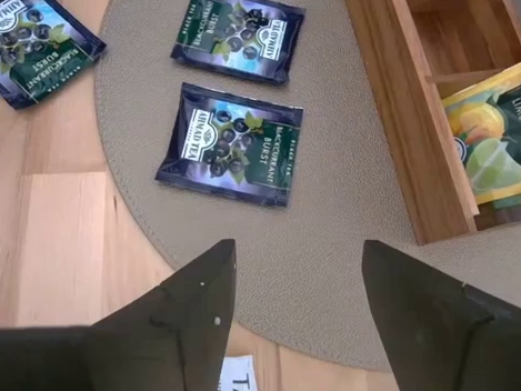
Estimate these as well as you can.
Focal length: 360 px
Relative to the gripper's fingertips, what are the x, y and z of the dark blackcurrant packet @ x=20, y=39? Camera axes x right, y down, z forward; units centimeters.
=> [-16.2, -11.1, 10.6]
